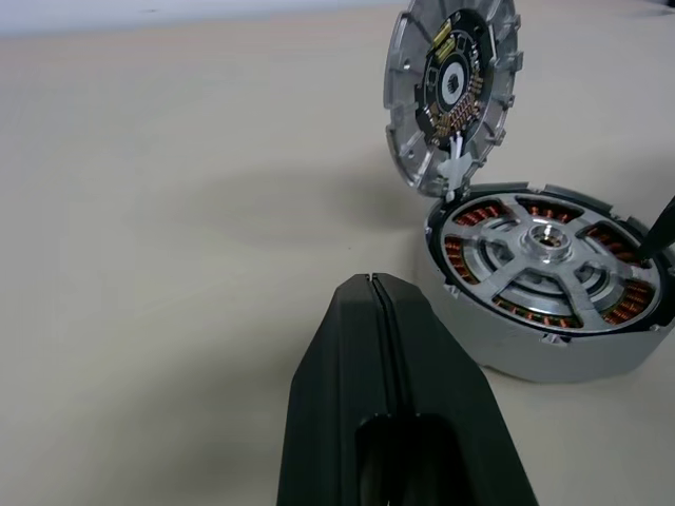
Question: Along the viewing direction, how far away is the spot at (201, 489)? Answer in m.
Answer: Maybe 0.115 m.

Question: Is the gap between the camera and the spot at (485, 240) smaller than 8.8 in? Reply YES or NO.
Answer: YES

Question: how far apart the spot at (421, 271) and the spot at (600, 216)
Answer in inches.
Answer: About 3.2 in apart.

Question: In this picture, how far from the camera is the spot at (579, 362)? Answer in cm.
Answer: Maybe 13.7 cm.

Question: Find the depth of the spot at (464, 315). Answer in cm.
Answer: 14.7 cm from the camera.

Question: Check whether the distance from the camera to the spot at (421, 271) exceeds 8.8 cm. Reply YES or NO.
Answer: YES

